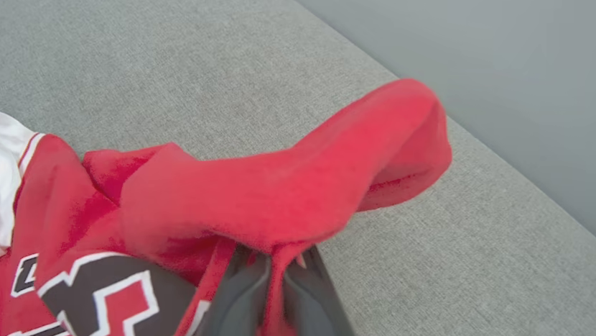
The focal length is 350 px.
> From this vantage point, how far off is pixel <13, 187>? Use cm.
Approximately 20.7 cm
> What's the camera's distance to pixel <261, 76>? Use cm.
Approximately 29.3 cm
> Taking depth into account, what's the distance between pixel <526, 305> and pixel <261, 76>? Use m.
Approximately 0.241 m
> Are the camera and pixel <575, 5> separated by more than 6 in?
Yes
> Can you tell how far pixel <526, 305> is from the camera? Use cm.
Approximately 21.6 cm
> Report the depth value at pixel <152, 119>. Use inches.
Approximately 10.2 in
